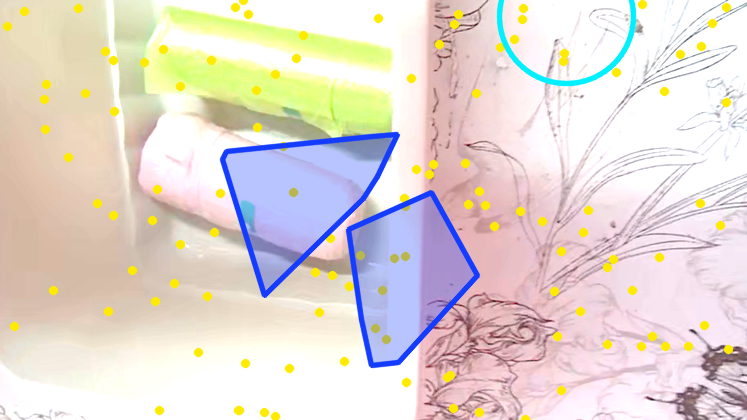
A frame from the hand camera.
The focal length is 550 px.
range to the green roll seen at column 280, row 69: 29 centimetres
